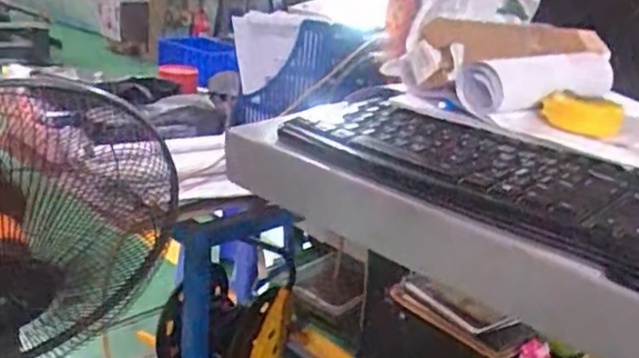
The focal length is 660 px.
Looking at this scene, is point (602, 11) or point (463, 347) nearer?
point (463, 347)

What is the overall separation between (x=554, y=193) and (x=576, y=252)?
5.9 centimetres

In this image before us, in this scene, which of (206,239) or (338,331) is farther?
(338,331)

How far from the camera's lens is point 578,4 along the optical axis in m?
1.069

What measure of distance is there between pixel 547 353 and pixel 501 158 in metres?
0.381

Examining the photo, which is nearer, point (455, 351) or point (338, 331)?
point (455, 351)

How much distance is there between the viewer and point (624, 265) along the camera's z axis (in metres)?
0.414

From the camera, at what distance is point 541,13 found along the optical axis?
41.67 inches

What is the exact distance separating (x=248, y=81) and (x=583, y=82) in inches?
32.54

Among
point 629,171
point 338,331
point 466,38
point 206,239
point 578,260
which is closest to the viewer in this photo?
point 578,260

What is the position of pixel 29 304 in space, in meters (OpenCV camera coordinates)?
(-0.303, 0.132, 0.694)

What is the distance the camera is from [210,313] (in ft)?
5.914

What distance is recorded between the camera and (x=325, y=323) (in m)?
2.396

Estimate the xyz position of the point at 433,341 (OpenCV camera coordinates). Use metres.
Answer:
(0.155, 0.221, 0.903)

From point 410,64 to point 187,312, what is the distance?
4.078 ft

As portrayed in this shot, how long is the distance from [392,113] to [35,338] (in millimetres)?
568

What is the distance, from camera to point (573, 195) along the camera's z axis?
47.8cm

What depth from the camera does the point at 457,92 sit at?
63.7 centimetres

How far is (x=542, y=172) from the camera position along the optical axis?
0.512 metres

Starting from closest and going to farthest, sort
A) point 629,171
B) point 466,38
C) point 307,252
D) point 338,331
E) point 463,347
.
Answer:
point 629,171
point 466,38
point 463,347
point 338,331
point 307,252

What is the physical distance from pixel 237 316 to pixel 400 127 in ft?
4.043

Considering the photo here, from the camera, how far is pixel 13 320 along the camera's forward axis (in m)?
0.698

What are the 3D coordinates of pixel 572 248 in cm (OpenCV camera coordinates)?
(16.5, 4.5, 43.2)
